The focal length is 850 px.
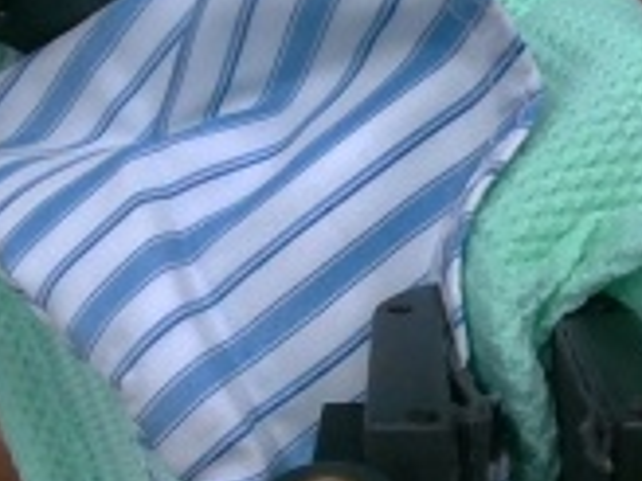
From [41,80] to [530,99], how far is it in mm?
66

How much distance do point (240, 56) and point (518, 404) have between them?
2.47 inches

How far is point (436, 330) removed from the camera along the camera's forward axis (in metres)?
0.089

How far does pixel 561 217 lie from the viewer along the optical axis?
0.092 metres

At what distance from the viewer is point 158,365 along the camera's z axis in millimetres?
99

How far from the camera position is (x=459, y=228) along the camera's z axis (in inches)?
3.75

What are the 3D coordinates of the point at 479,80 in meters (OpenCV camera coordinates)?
(0.020, -0.020, 0.106)

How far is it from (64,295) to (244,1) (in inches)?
1.78

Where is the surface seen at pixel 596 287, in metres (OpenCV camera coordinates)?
(0.030, 0.005, 0.090)

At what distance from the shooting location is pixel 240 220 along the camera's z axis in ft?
0.373

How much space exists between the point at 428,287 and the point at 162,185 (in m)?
0.040

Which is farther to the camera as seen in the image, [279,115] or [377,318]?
[279,115]

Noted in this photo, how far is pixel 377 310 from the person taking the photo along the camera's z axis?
3.73 inches

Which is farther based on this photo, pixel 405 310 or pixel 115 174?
pixel 115 174

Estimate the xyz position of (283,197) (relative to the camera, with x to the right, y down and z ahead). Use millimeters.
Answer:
(-4, -6, 114)

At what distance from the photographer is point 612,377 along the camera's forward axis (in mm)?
78

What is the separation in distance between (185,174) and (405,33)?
0.115ft

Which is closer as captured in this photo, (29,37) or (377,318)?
(377,318)

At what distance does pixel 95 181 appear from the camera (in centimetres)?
11.6

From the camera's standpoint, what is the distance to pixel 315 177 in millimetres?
114
